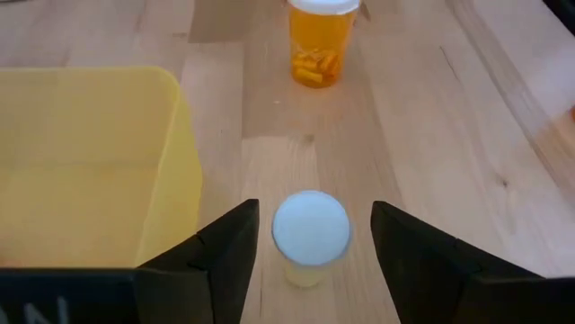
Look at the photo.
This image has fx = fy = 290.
Need depth of the small medicine bottle at column 309, row 231 from the camera. In cm, please. Leave out the unit.
9.8
Does reaching the wider orange bottle at column 324, row 40 mean moving the hand left or right?
right
Please report the distance between the lens and the wider orange bottle at column 324, row 40. In cm, please. Leave out the unit.
18.2
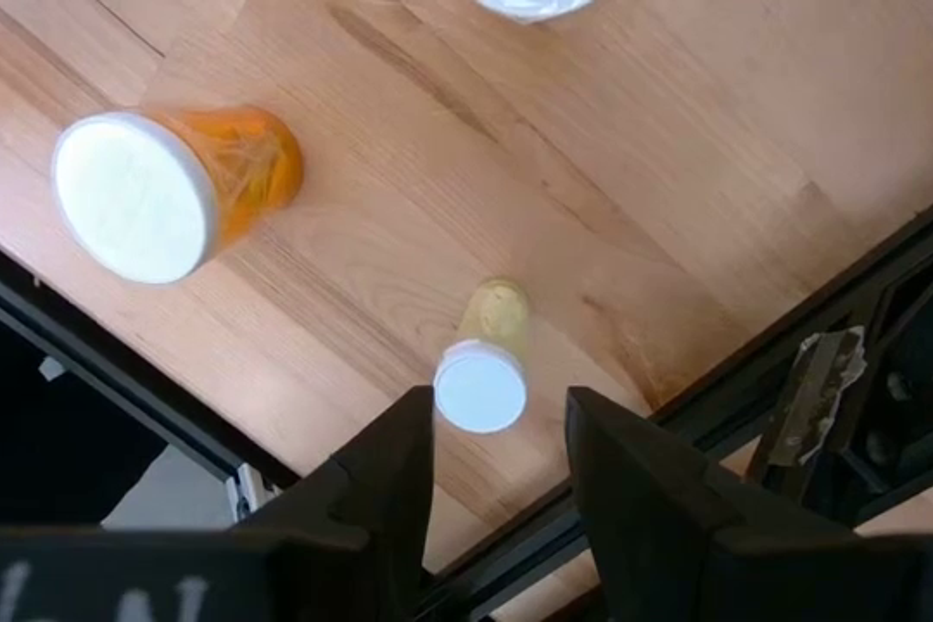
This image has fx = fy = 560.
Need depth of the orange bottle at column 163, row 184 from the camera. In cm, please. Leave out the unit.
13.6
Does reaching the orange bottle at column 163, row 184 mean moving the hand left or right?
left
Please report the distance between the lens and the small yellow bottle at column 482, row 370. In cm, please. Leave out the unit.
15.0
